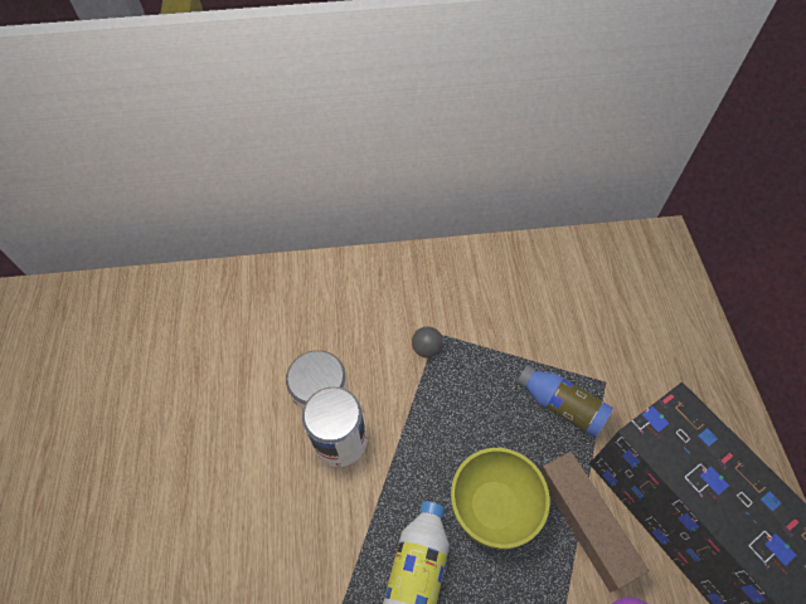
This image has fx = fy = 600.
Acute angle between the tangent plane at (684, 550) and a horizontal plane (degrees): 90
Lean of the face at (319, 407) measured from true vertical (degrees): 90
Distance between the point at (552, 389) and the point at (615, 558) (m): 0.22
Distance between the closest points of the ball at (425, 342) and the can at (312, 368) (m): 0.10
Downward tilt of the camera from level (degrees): 59
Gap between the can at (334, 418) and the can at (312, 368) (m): 0.01
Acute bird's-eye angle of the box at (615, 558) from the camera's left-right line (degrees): 64
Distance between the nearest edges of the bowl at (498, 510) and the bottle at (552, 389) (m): 0.09
